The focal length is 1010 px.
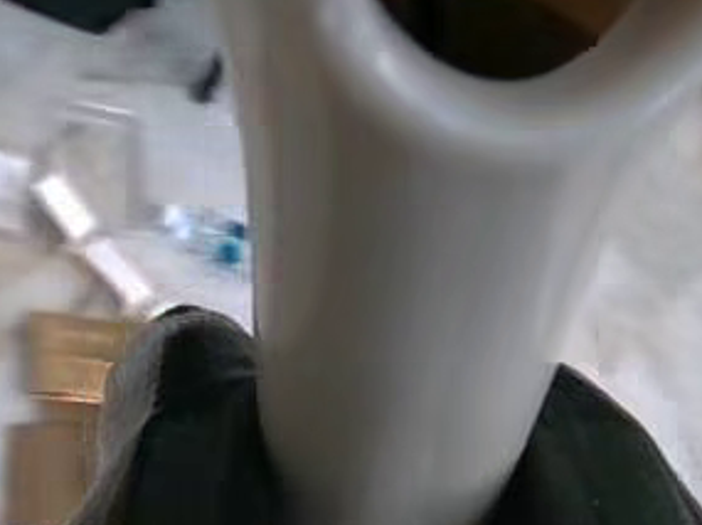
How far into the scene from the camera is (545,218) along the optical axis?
58mm

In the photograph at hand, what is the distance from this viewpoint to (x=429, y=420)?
0.219 feet

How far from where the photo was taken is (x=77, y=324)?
36.08 inches

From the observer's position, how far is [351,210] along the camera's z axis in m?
0.058

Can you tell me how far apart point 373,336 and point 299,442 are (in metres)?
0.014

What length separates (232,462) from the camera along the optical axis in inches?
2.86

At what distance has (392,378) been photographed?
0.064m

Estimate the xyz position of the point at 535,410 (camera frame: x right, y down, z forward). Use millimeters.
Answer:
(13, 11, 73)

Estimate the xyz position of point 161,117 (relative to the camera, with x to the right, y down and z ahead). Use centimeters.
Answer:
(-21.6, -16.5, 114.2)

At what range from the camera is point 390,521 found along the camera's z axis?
0.074 metres

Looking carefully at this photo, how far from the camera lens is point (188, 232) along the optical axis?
3.447 feet

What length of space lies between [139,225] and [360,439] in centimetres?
99.7

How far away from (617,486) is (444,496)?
1.2cm

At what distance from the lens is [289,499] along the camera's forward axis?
7.7 cm

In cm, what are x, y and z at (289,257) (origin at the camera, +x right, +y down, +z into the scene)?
(-0.4, 0.0, 6.2)

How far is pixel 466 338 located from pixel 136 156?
1065mm
